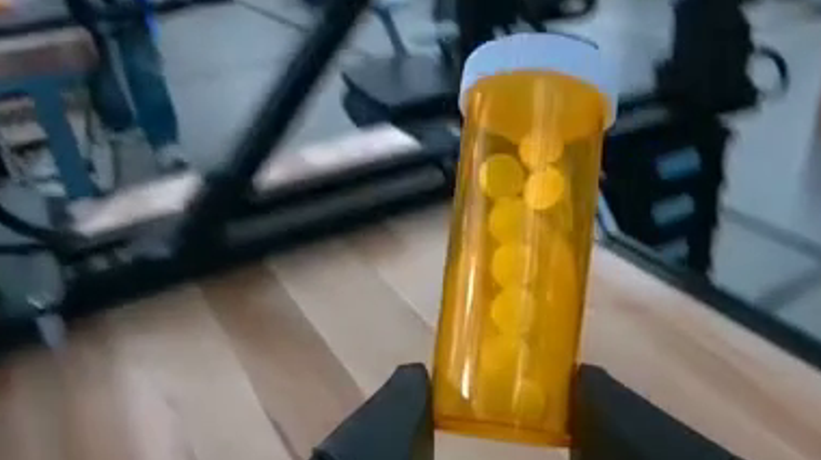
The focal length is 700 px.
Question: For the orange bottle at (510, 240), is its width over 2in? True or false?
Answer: false

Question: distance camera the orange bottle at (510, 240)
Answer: about 101mm

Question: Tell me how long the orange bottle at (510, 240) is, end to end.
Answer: about 55mm

